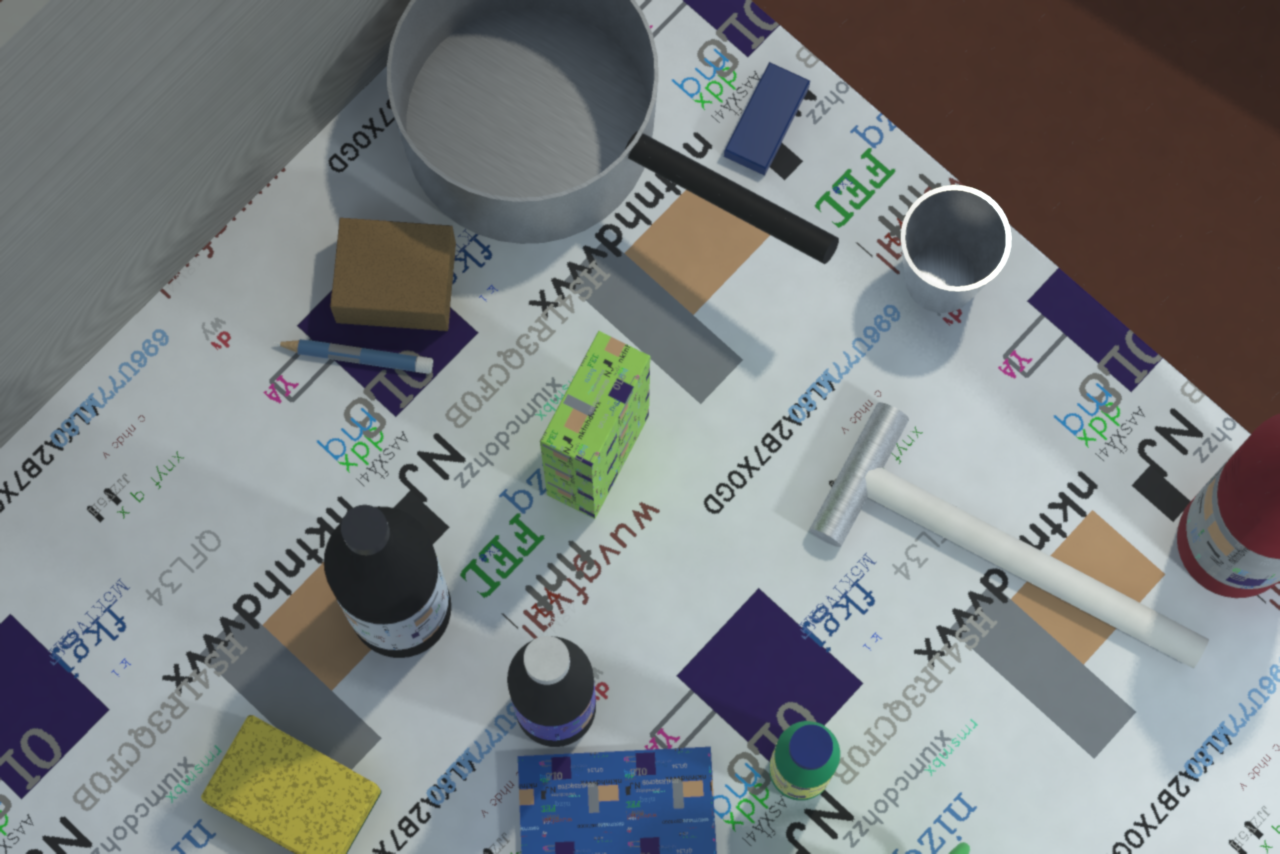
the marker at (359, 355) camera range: 2.20 m
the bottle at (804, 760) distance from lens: 2.01 m
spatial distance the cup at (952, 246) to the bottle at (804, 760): 0.45 m
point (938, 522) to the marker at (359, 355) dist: 0.45 m
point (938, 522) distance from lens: 2.16 m
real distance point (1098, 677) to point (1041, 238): 1.10 m
